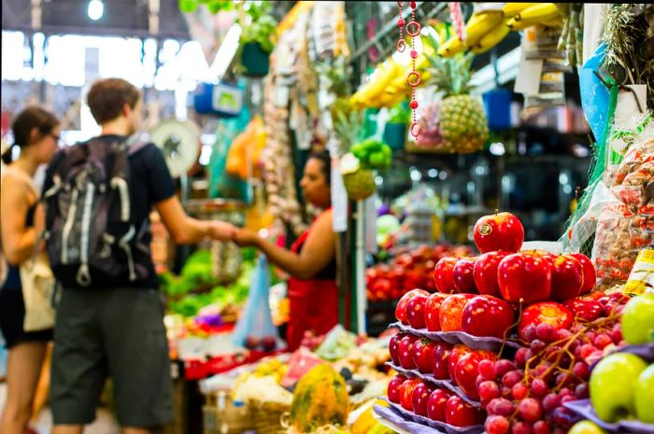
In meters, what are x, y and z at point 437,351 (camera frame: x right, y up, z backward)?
(0.23, -0.28, -1.68)

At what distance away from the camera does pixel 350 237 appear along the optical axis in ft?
14.5

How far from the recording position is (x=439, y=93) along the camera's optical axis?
162 inches

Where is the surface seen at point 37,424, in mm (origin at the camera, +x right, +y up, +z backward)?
(-2231, -1600, -6148)

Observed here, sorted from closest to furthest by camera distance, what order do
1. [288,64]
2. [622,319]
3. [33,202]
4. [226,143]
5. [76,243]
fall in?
[622,319] < [76,243] < [33,202] < [288,64] < [226,143]

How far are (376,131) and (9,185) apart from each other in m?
1.94

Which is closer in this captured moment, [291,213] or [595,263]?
[595,263]

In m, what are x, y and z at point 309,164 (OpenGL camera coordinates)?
(-0.10, 0.30, -4.62)

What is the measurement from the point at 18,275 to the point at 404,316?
8.86 ft

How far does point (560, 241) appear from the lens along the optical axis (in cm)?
220

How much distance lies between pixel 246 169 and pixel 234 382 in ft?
11.1

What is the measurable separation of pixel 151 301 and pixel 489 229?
1.97 meters

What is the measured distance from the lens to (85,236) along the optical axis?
10.6ft

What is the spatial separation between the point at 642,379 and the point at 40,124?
12.2 feet

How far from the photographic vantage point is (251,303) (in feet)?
16.3

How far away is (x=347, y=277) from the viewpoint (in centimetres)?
442

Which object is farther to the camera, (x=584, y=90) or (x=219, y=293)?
(x=219, y=293)

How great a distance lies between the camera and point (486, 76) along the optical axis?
6312 mm

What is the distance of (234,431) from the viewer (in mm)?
3531

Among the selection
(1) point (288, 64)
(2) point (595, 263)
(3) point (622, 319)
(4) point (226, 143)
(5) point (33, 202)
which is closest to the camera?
(3) point (622, 319)

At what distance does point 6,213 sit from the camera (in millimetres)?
3852

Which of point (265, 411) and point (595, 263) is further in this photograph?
point (265, 411)

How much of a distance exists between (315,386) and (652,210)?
136cm
